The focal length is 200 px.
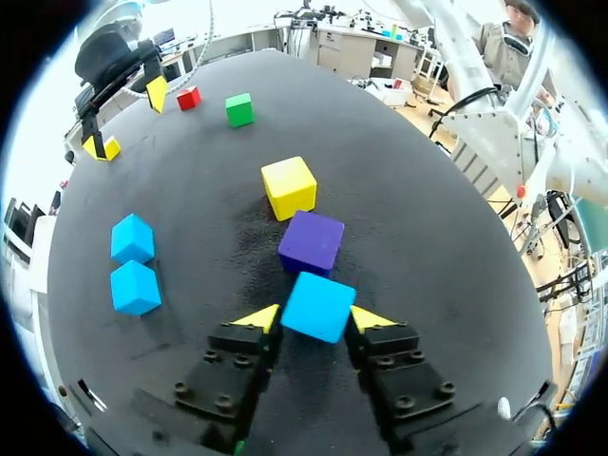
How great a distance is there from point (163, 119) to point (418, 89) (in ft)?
10.566

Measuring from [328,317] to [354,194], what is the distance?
0.107 m

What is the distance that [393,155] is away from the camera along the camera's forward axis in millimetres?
190

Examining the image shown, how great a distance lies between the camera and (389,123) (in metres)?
0.221

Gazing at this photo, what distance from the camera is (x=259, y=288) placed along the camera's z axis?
0.413 ft

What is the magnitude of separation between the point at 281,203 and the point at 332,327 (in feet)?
0.271

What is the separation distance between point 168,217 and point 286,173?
118 mm

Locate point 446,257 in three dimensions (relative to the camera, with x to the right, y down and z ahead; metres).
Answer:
(0.111, 0.021, 0.140)

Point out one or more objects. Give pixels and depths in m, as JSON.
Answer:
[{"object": "small sky-blue solid cube", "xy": [318, 306], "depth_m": 0.092}, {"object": "yellow cube", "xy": [290, 186], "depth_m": 0.126}, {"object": "dark purple cube", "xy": [313, 242], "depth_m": 0.110}]

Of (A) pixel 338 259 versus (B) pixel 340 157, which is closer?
(A) pixel 338 259

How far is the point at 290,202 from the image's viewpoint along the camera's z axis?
13.3 cm

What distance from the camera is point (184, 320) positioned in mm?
111

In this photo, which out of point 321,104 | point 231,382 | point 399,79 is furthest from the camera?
point 399,79

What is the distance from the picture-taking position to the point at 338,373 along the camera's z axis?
102 mm

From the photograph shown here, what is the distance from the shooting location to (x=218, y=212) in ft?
0.495

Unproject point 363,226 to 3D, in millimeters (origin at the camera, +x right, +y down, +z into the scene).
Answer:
(38, -4, 150)

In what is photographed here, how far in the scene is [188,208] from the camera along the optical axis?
0.152m

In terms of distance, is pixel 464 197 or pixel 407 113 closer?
pixel 464 197
